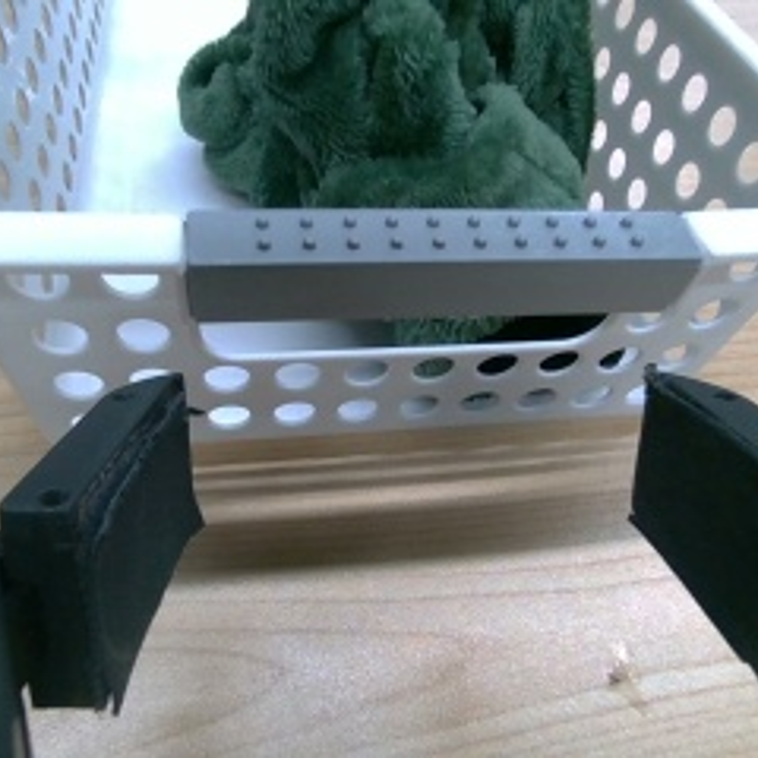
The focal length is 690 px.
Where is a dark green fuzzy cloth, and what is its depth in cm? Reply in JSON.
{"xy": [371, 102], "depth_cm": 14.0}
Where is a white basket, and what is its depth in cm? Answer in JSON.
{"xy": [30, 181], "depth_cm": 16.3}
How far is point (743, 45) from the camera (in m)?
0.154
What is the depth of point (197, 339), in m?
0.105
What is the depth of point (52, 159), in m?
0.182
